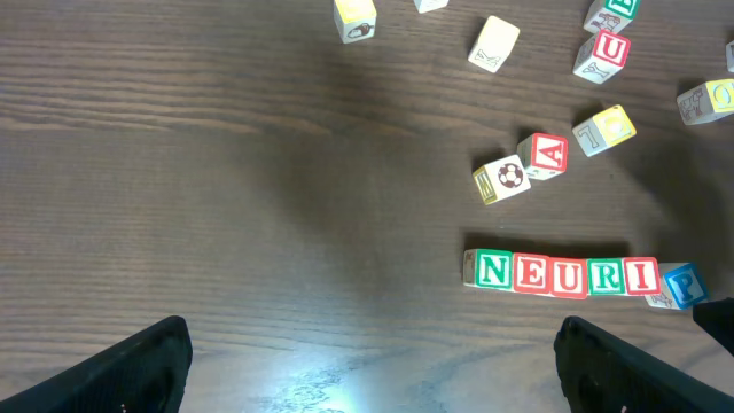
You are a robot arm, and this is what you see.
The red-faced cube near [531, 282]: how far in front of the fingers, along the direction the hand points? Estimated 160 mm.
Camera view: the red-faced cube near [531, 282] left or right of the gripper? For the red-faced cube near [531, 282], it's right.
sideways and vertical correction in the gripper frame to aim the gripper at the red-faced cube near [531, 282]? Move 124 mm right and 106 mm down.
